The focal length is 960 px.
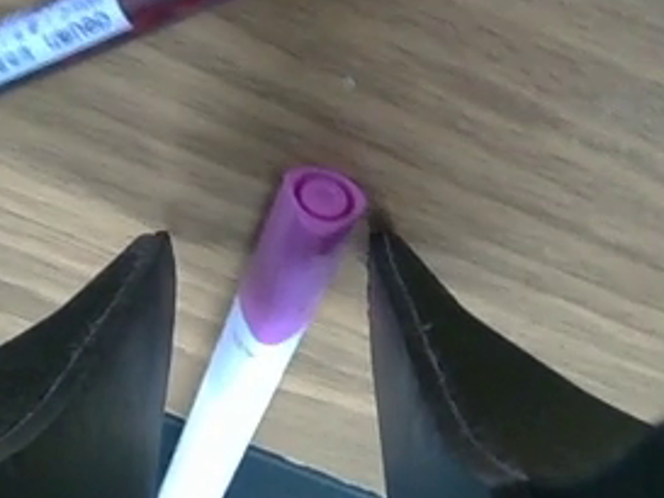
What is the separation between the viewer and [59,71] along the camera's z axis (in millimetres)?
135

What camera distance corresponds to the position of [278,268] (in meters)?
0.15

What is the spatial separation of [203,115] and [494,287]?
0.05m

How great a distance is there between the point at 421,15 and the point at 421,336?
4.1 cm

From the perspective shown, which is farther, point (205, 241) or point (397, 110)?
point (205, 241)

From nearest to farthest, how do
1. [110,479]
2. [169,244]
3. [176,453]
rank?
[110,479]
[169,244]
[176,453]

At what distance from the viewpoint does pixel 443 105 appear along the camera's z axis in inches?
5.02

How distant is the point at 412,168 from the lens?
137mm

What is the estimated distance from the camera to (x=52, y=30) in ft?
0.39

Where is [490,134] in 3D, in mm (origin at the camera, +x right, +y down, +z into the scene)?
(21, -16, 130)

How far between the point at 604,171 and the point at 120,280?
0.219 feet

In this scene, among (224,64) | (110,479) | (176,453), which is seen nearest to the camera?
(110,479)

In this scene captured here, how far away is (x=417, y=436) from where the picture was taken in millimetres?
87

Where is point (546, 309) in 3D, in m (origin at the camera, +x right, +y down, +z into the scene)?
(0.034, 0.009, 0.156)

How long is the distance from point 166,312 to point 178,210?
18 millimetres

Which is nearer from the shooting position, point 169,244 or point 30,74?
point 30,74

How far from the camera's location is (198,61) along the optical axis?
0.422 ft

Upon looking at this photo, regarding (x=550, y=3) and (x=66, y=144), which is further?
(x=66, y=144)

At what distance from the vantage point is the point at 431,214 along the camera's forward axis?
14.4cm

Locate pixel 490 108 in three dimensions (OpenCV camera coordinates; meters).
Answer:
(0.021, -0.019, 0.126)

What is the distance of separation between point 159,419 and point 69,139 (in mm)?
45

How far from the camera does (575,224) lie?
0.14 m
